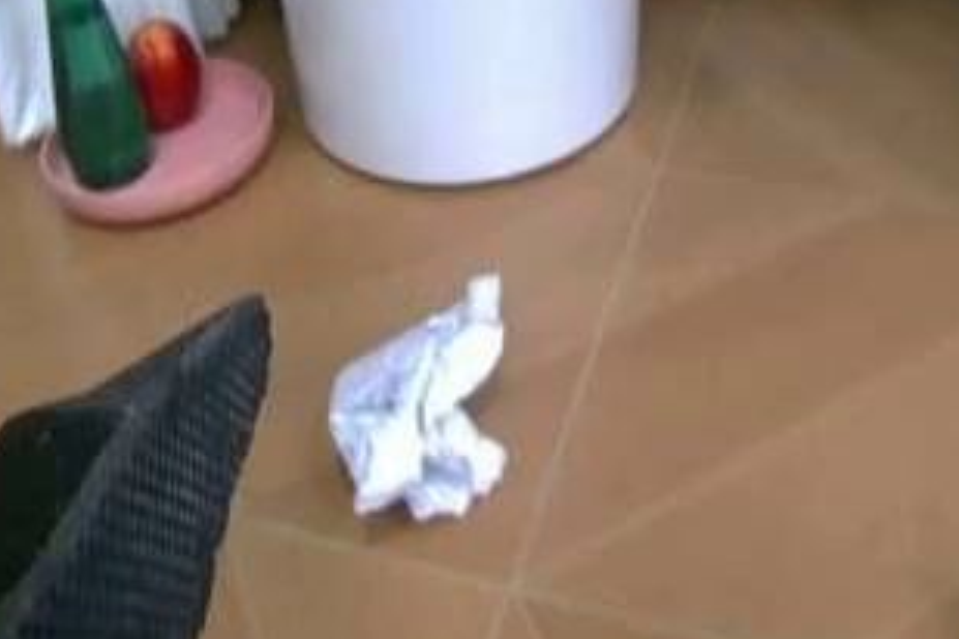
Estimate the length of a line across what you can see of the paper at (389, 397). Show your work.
Real span ≈ 9.2 cm
Edges: (329, 399), (469, 396)
Span in pixels = √((469 - 329)² + (399 - 396)²) = 140 px
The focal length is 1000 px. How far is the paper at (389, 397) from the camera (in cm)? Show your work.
Distance = focal length · real span / span in pixels = 1000 · 9.2 / 140 = 65.7 cm
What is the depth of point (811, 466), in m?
0.670
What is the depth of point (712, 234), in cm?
84.9
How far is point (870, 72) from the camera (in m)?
1.020
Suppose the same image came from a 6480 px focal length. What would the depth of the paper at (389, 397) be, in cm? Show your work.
Distance = focal length · real span / span in pixels = 6480 · 9.2 / 140 = 425.8 cm
